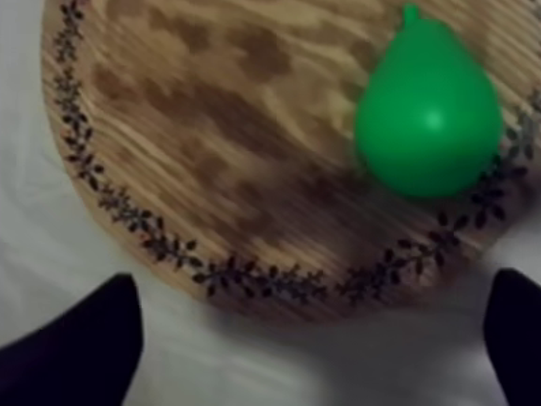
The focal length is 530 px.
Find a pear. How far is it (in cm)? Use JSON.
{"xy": [428, 119], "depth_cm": 22.6}
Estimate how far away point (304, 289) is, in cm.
30.7
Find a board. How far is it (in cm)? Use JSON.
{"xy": [215, 98], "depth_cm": 30.7}
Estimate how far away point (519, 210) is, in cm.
26.5
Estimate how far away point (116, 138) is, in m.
0.325
